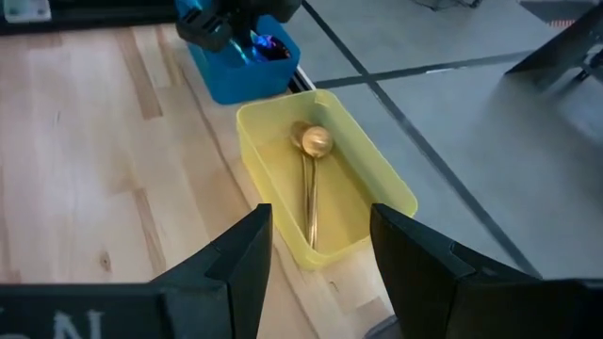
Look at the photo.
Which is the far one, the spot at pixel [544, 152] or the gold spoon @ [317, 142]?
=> The spot at pixel [544, 152].
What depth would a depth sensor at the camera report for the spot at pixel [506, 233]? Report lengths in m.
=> About 1.45 m.
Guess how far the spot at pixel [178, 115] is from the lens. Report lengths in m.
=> About 0.39 m.
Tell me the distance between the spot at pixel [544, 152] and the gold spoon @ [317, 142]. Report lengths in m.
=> About 2.12 m.
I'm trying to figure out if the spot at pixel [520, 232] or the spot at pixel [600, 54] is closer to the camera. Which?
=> The spot at pixel [520, 232].
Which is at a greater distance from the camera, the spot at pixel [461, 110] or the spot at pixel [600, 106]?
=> The spot at pixel [600, 106].
